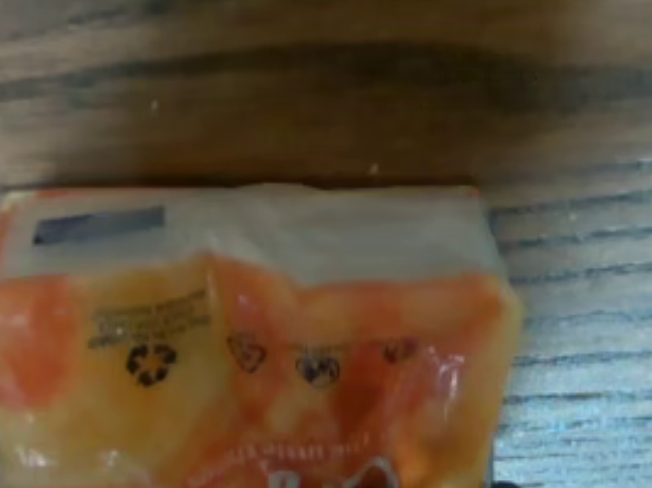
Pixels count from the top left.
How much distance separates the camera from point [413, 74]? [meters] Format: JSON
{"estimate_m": 0.086}
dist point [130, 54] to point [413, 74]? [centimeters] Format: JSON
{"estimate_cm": 3.1}
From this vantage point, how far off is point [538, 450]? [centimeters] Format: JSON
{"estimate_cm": 10.4}
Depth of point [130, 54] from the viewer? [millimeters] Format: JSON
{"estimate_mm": 91}
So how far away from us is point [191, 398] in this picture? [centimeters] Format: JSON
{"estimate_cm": 9.0}
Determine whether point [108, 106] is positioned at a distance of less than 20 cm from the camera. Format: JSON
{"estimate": true}
